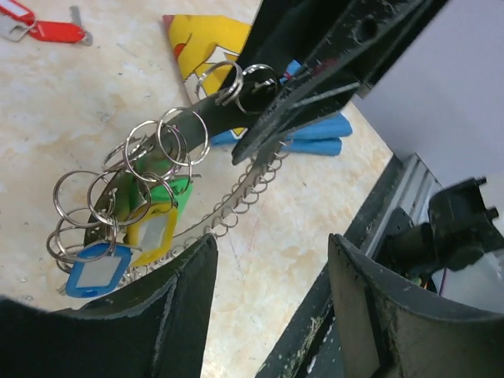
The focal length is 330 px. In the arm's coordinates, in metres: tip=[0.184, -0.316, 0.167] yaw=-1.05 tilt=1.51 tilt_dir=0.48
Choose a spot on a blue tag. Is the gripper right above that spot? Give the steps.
Blue tag: at (93, 278)
Spot straight below the gripper: (164, 320)
Offset right in the image: about -0.065 m
Offset up in the image: about -0.016 m (as if seen from straight overhead; perspective puts the point's pixel above the landing spot)
Image right, in the arm's axes = (cos(yaw), sin(yaw)) = (cos(-1.05), sin(-1.05)) = (0.498, -0.867)
Image up, in the arm's axes = (-sin(yaw), cos(yaw)) = (0.867, 0.498)
Move = offset right * image right + offset up * image up = -0.065 * (0.498, -0.867) + (-0.016) * (0.867, 0.498) = (-0.046, 0.048) m
Goal = tip + move = (0.184, -0.316) + (-0.046, 0.048) = (0.138, -0.268) m
Length of the move = sqrt((-0.046)^2 + 0.048^2) = 0.066 m
Lined up (within 0.02 m)? 0.066 >= 0.02, so no
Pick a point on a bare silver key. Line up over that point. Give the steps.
Bare silver key: at (75, 12)
Spot straight below the gripper: (164, 320)
Offset right in the image: about -0.159 m
Offset up in the image: about 0.283 m
Image right, in the arm's axes = (cos(yaw), sin(yaw)) = (cos(-1.05), sin(-1.05)) = (0.498, -0.867)
Image up, in the arm's axes = (-sin(yaw), cos(yaw)) = (0.867, 0.498)
Move = offset right * image right + offset up * image up = -0.159 * (0.498, -0.867) + 0.283 * (0.867, 0.498) = (0.166, 0.279) m
Goal = tip + move = (0.184, -0.316) + (0.166, 0.279) = (0.350, -0.037) m
Length of the move = sqrt(0.166^2 + 0.279^2) = 0.325 m
Lined up already (within 0.02 m)? 0.325 >= 0.02, so no
